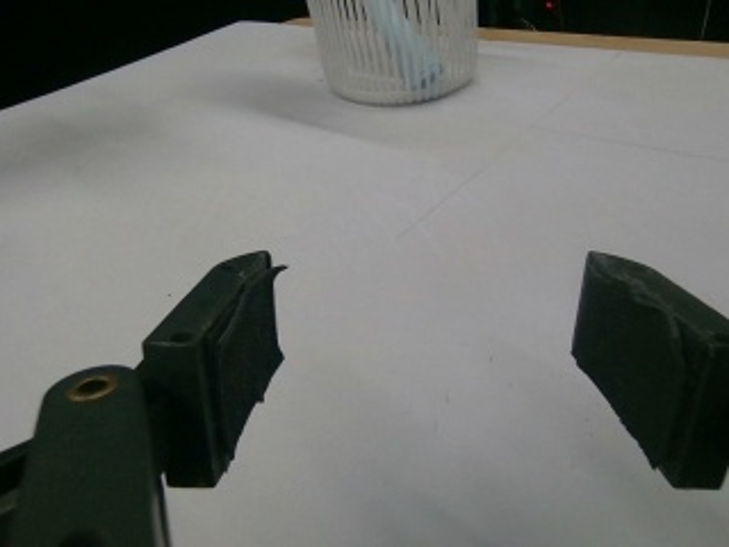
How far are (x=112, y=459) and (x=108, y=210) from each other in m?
0.292

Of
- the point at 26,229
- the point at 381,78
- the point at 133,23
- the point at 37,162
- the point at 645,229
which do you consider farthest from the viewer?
the point at 133,23

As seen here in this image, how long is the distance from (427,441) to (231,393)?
9.1cm

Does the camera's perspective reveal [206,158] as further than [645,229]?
Yes

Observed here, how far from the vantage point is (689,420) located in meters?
0.071

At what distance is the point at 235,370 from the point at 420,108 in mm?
309

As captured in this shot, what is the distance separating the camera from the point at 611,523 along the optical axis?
127 millimetres

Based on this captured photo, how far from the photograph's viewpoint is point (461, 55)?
351 mm

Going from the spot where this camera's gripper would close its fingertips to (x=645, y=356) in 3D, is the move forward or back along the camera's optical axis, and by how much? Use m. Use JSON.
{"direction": "back", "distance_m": 0.033}

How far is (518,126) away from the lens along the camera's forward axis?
30.7 centimetres

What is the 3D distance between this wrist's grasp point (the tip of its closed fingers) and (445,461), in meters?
0.061

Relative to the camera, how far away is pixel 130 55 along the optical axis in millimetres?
657

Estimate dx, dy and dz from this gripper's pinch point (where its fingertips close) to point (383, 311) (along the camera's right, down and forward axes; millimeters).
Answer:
(-6, 7, 90)

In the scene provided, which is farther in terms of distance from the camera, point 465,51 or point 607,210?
point 465,51

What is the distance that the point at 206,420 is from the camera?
0.239 ft

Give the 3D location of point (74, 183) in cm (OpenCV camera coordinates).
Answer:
(-20.1, -6.2, 35.0)

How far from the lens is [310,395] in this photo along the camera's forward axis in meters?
0.175

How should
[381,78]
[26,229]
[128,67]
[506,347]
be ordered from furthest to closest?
[128,67] > [381,78] > [26,229] > [506,347]

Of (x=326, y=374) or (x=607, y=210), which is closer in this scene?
(x=326, y=374)

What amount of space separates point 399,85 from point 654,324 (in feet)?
0.998

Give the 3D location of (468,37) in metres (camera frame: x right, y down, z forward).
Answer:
(0.074, -0.167, 0.346)

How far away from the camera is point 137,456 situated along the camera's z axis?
0.057m

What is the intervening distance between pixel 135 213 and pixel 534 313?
0.239 meters

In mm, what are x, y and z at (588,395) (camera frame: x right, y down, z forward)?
(73, 39, 156)

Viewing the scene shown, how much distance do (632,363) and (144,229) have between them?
0.268m

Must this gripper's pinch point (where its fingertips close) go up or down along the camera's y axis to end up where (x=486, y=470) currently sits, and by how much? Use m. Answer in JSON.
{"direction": "down", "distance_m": 0.049}

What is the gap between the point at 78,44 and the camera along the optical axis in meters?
0.610
